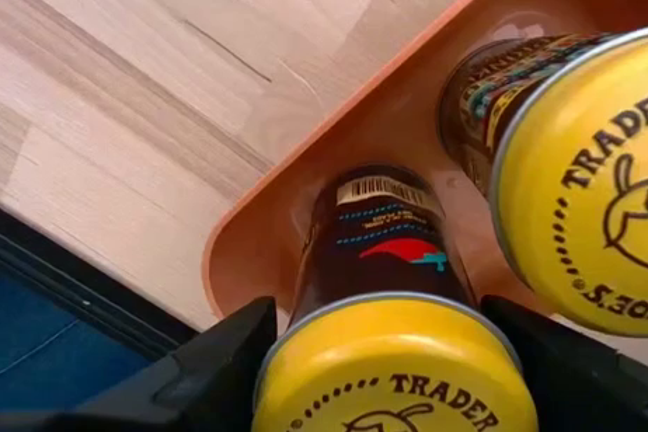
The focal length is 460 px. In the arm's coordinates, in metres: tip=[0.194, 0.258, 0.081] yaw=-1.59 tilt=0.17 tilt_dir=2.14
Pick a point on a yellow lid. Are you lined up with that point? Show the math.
Yellow lid: at (396, 411)
Going straight down, the gripper lands at: (384, 315)
Offset right in the picture ≈ 0.004 m
Offset up in the picture ≈ 0.010 m, ignoring height (the point only appears below the landing spot because of the viewpoint)
Picture right, in the arm's axes = (cos(yaw), sin(yaw)) = (cos(-1.59), sin(-1.59)) = (-0.019, -1.000)
Picture up, in the arm's axes = (-sin(yaw), cos(yaw)) = (1.000, -0.019)
Move = offset right × picture right + offset up × picture up = 0.004 × (-0.019, -1.000) + 0.010 × (1.000, -0.019) = (0.010, -0.004) m
Target = tip + move = (0.194, 0.258) + (0.010, -0.004) = (0.204, 0.254) m
Length of the move = √(0.010² + (-0.004)²) = 0.011 m
Lined up (within 0.02 m)? 0.011 < 0.02, so yes
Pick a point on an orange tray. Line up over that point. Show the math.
Orange tray: at (380, 128)
Going straight down, the gripper lands at: (384, 315)
Offset right in the picture ≈ -0.008 m
Offset up in the picture ≈ 0.027 m
Picture right, in the arm's axes = (cos(yaw), sin(yaw)) = (cos(-1.59), sin(-1.59)) = (-0.019, -1.000)
Picture up, in the arm's axes = (-sin(yaw), cos(yaw)) = (1.000, -0.019)
Move = offset right × picture right + offset up × picture up = -0.008 × (-0.019, -1.000) + 0.027 × (1.000, -0.019) = (0.027, 0.007) m
Target = tip + move = (0.194, 0.258) + (0.027, 0.007) = (0.221, 0.265) m
Length of the move = √(0.027² + 0.007²) = 0.028 m
Lined up before the move (within 0.02 m)? 0.028 ≥ 0.02, so no
